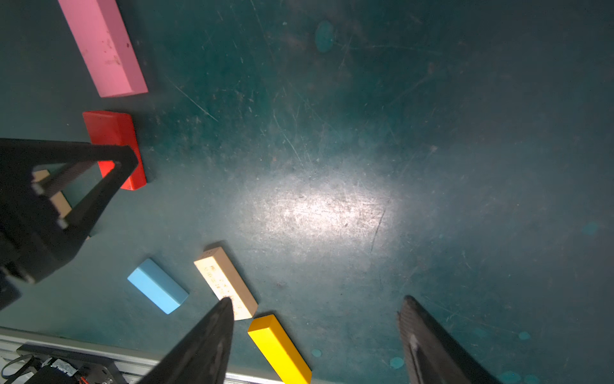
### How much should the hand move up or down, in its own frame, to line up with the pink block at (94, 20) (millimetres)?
Up by 116 millimeters.

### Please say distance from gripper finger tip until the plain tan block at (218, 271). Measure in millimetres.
142 millimeters.

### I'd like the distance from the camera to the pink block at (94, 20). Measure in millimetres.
137 millimeters.

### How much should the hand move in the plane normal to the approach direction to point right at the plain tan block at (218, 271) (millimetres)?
Left by 88 millimeters, then down by 69 millimeters.

